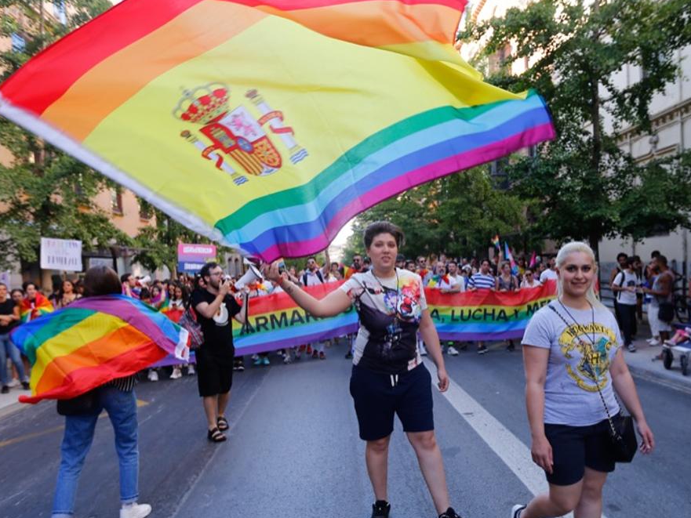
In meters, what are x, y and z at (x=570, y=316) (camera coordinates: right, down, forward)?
(1.12, 0.28, 2.64)

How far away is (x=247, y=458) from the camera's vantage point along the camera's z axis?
16.8 feet

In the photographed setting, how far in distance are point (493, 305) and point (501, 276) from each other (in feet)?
7.55

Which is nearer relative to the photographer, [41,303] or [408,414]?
[408,414]

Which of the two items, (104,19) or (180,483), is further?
(180,483)

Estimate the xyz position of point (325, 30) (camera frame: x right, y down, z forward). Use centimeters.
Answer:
(-9, -114, 289)

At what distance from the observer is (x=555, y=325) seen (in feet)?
8.58

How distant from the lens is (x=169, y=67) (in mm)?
2756

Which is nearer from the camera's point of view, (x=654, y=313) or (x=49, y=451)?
(x=49, y=451)

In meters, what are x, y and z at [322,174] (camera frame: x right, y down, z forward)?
(-0.10, -0.41, 2.80)

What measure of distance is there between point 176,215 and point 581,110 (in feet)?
40.1

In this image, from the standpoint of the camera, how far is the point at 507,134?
2.99 meters

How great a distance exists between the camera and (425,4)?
9.71 feet

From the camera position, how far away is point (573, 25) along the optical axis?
452 inches

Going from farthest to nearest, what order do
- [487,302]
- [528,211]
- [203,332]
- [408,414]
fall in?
[528,211], [487,302], [203,332], [408,414]

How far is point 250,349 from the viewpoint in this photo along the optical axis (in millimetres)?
10446

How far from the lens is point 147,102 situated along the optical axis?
8.96 feet

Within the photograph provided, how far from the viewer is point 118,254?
86.2 ft

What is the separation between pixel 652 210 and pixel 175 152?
10505 mm

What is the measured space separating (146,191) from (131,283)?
1350 centimetres

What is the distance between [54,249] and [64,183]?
5.69 ft

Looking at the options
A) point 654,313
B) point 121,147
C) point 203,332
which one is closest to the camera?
point 121,147

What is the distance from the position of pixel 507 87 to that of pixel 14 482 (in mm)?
11033
